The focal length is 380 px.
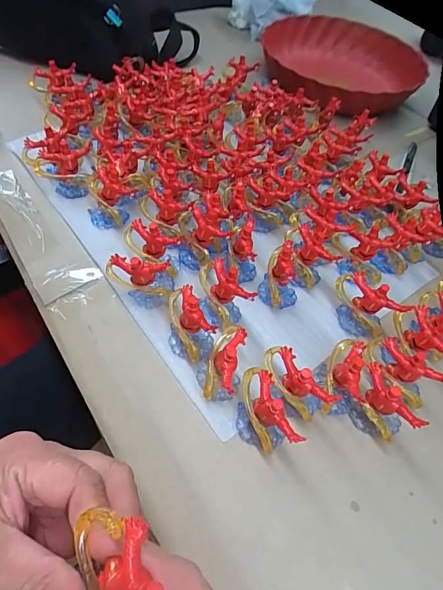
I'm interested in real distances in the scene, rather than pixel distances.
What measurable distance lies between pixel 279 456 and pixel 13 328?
2.168 ft

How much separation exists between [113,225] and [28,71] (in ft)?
0.992

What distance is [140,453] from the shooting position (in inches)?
10.32

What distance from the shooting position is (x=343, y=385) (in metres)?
0.265

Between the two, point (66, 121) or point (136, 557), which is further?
point (66, 121)

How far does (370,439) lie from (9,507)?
23.2 cm

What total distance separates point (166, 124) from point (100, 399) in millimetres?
313

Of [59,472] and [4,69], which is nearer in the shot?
[59,472]

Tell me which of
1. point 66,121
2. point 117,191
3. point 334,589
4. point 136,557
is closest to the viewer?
point 136,557

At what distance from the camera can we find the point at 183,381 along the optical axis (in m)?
0.286

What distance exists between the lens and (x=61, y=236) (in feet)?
1.169

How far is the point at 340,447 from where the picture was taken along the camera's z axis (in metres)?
0.273

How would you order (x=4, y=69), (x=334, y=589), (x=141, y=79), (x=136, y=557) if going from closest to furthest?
(x=136, y=557), (x=334, y=589), (x=141, y=79), (x=4, y=69)

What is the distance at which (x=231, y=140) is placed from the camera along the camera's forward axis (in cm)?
43.5

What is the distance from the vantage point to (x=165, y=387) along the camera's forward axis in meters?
0.284

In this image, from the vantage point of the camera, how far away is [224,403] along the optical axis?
10.97 inches

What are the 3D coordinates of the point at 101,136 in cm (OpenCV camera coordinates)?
(-12.3, -16.3, 38.6)

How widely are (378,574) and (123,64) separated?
547 mm

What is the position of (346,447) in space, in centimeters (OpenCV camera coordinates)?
(9.1, 11.1, 27.3)

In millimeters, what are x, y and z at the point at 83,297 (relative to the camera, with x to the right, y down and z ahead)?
(-120, 2, 325)

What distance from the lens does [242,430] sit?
26.8 cm

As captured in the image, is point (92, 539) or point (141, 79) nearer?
point (92, 539)

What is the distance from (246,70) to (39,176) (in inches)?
12.44
